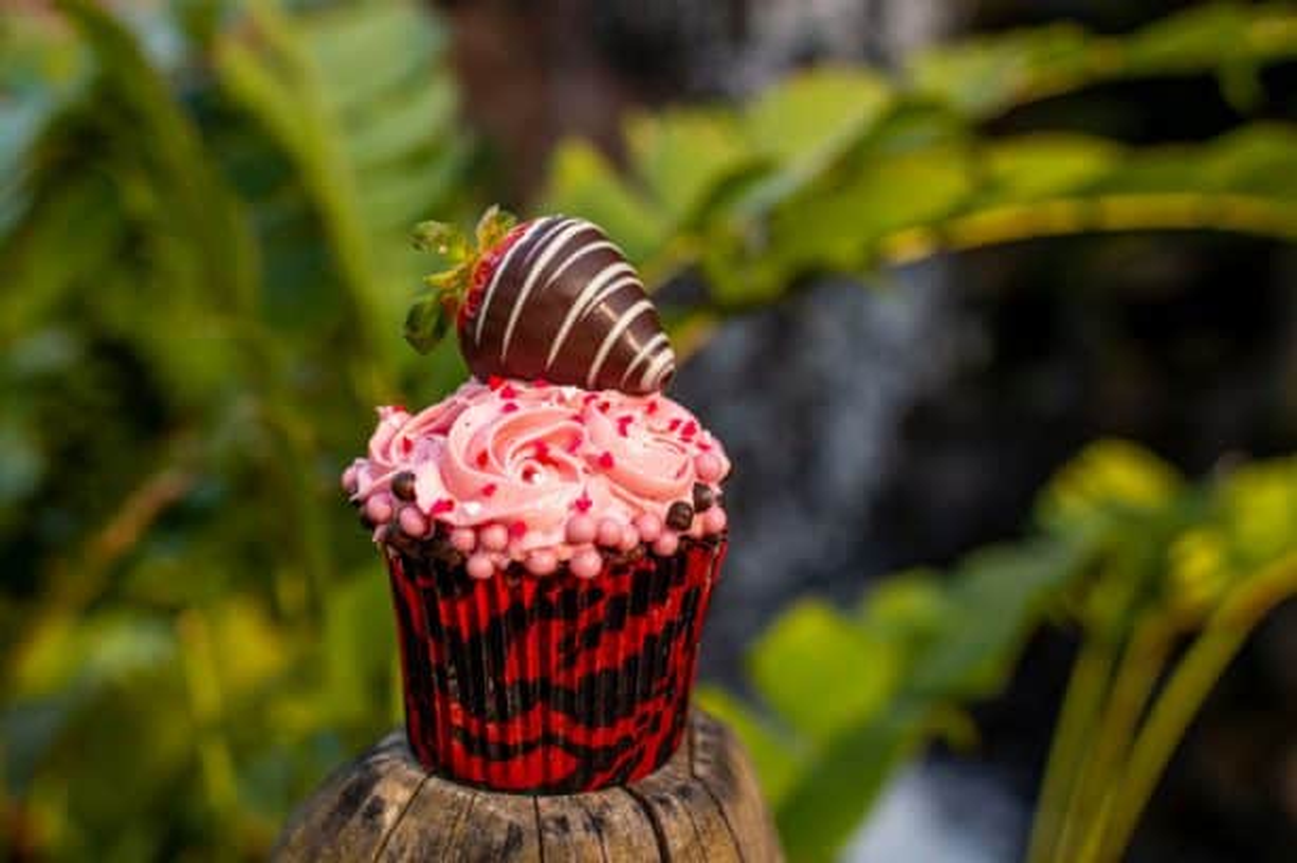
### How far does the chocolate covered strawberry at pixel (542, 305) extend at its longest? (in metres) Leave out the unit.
0.05

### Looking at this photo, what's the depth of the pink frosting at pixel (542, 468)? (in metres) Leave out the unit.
0.44

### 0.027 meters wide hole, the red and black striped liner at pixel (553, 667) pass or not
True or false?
false

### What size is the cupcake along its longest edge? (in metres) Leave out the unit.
0.11

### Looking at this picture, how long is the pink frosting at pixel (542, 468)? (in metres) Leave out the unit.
0.07

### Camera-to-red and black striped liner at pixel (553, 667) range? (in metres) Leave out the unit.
0.45

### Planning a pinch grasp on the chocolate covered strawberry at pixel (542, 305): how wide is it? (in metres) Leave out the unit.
0.03

